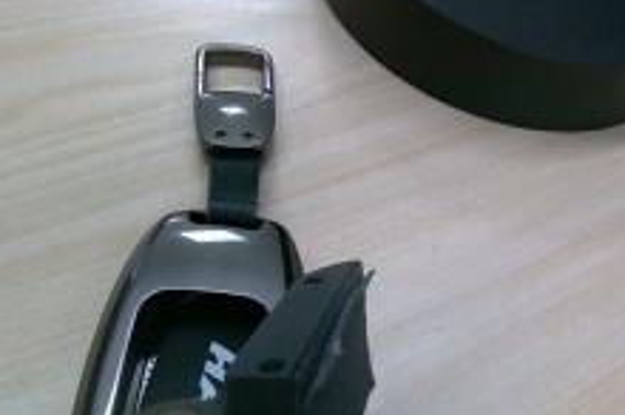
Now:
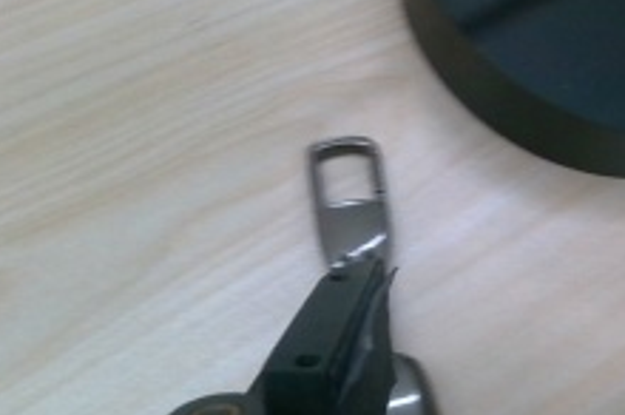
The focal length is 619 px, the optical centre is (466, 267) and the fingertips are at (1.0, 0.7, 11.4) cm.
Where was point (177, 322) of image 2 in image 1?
[8, 182]
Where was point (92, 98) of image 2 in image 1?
out of view
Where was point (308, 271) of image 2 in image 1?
[180, 156]
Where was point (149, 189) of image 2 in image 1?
[10, 60]
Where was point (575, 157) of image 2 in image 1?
[474, 99]
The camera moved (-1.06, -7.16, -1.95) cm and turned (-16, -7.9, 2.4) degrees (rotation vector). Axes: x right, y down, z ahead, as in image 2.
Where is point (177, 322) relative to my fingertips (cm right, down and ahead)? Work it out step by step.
Same point in image 1: (8, 182)
Lens distortion: small
Corrected for the turn = (8, 182) rotated by (16, 7.9, -2.4) degrees = (95, 28)
Disparity in y = 28 - 322 = -294 px
Pixels from centre = 28 - 267 = -239 px
Depth = (focal length * move down - pixels from centre * move ahead) / disparity = (619 * (-7.16) - (-239) * (-1.95)) / (-294) = (-4432.04 - 466.05) / (-294) = -4898.09 / (-294) = 16.7 cm
Right of the camera = (x - centre x) * depth / focal length = (177 - 466) * 16.7 / 619 = -7.8 cm
Down from the camera = (y - centre y) * depth / focal length = (322 - 267) * 16.7 / 619 = 1.5 cm
Offset = (right, down, depth) - fingertips = (-7.8, 1.5, 16.7) - (1.0, 0.7, 11.4) = (-8.8, 0.8, 5.3) cm
Between the fingers? no
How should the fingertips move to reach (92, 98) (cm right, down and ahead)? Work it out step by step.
Same point in image 1: out of view, so can't triangulate
Depth ~ 17.8 cm
Right of the camera ~ -10.9 cm
Down from the camera ~ -4.9 cm
Offset = (right, down, depth) - fingertips = (-10.9, -4.9, 17.8) - (1.0, 0.7, 11.4) = (-11.9, -5.6, 6.4) cm
Between the fingers? no
